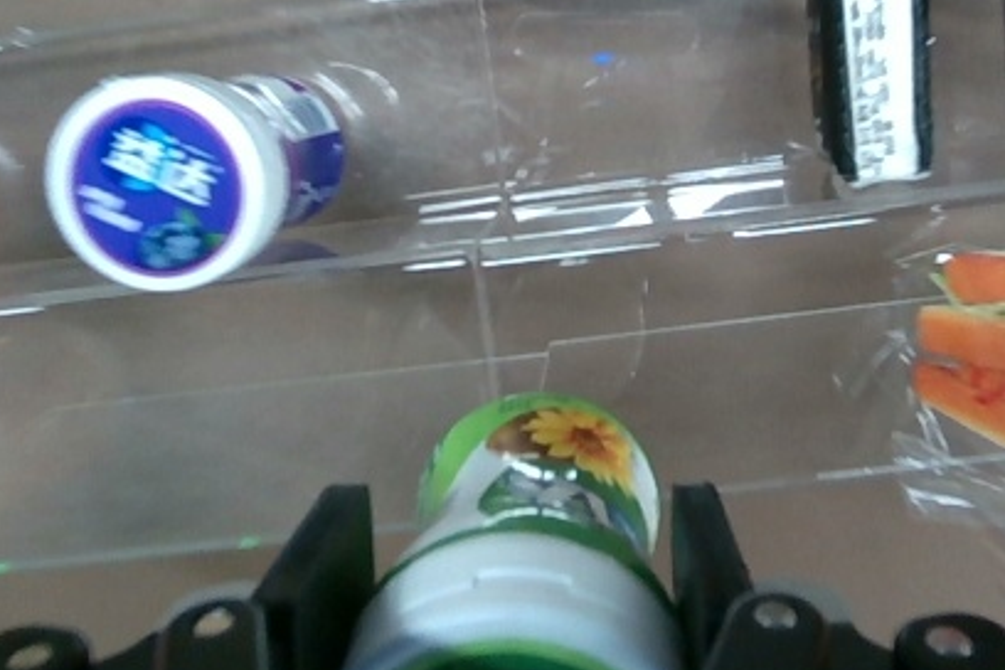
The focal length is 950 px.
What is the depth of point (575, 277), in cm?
41.0
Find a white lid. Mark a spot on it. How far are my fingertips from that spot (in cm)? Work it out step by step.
Where the fingertips would meet: at (527, 522), depth ≈ 15.5 cm
White lid: at (257, 156), depth ≈ 23.6 cm
Forward = object depth - fingertip depth = 23.6 - 15.5 = 8.1 cm
Right of the fingertips ≈ -7.2 cm
Down from the fingertips ≈ -6.3 cm
Straight-line distance = sqrt(forward^2 + right^2 + down^2) = sqrt(8.1^2 + (-7.2)^2 + (-6.3)^2) = 12.5 cm
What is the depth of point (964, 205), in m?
0.260
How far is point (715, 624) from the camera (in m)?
0.111
